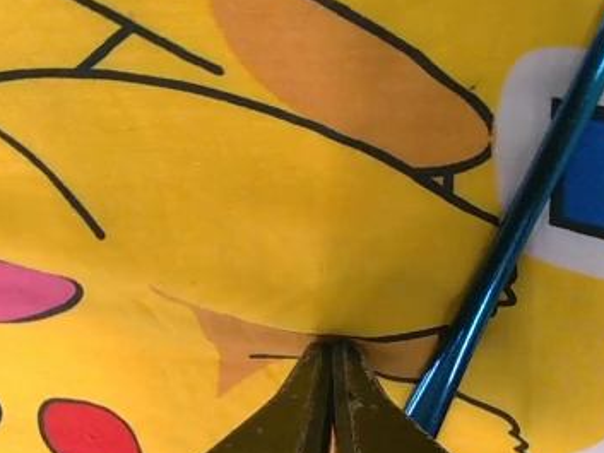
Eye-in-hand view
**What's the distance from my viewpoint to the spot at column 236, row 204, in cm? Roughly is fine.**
Close to 13 centimetres.

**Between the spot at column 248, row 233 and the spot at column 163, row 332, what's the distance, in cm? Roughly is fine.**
Straight line: 4 centimetres.

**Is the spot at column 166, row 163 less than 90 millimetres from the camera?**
No.

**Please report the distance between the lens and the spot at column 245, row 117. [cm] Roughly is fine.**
11 centimetres, roughly.

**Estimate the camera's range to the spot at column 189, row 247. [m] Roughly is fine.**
Around 0.14 metres.

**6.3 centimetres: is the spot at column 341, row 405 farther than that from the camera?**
Yes.

